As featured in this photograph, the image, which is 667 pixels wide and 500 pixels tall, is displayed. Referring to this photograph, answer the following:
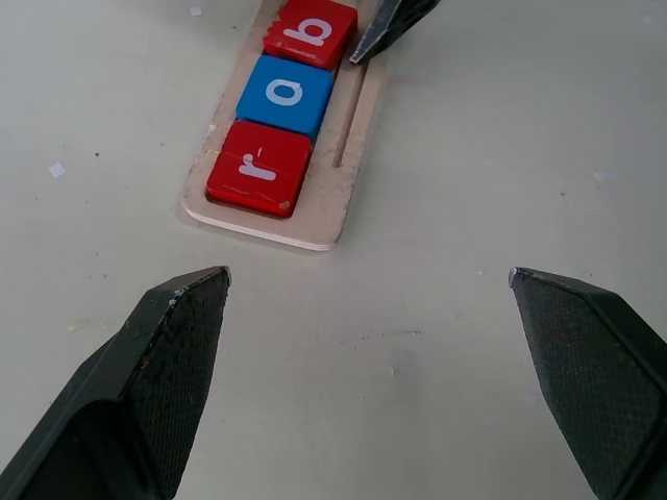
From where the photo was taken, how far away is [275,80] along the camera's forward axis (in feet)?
0.522

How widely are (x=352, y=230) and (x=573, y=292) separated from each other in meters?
0.084

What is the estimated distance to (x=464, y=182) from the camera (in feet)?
0.513

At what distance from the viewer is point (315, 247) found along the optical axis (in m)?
0.143

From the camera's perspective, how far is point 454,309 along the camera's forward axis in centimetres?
13.8

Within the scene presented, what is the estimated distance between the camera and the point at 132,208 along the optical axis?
0.494ft

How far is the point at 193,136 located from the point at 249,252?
56mm

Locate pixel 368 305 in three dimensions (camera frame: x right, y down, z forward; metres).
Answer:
(0.012, 0.018, 0.140)

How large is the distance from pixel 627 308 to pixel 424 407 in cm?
7.1

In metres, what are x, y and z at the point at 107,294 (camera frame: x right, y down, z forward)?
(-0.077, 0.015, 0.139)

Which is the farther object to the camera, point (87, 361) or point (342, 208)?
point (342, 208)

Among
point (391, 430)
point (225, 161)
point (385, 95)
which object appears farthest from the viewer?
point (385, 95)

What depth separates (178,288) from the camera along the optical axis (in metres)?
0.078

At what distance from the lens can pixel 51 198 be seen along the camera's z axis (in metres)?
0.151

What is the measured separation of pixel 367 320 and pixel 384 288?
13mm

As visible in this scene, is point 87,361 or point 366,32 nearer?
point 87,361

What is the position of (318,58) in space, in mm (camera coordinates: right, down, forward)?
(-6, -77, 162)

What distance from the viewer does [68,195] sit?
15.2cm

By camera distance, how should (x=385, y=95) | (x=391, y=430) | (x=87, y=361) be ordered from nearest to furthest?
(x=87, y=361) → (x=391, y=430) → (x=385, y=95)

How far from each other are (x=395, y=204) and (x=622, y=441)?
0.104 m

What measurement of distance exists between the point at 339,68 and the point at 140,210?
0.320 ft

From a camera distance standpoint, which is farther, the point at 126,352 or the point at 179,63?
the point at 179,63

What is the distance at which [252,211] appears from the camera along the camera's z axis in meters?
0.144
